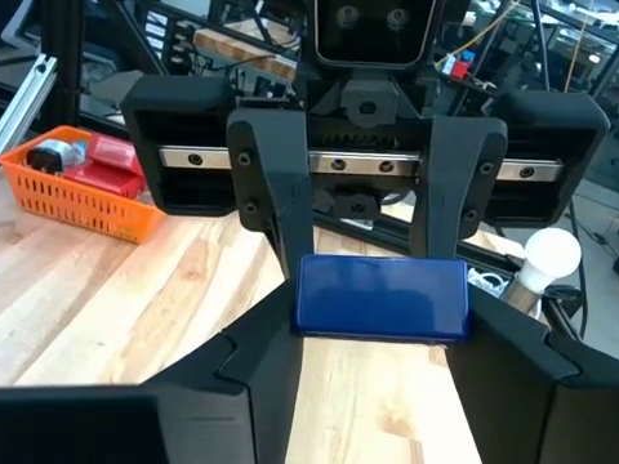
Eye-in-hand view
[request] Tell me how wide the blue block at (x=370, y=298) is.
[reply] ~18 mm
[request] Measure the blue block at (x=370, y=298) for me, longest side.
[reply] ~38 mm
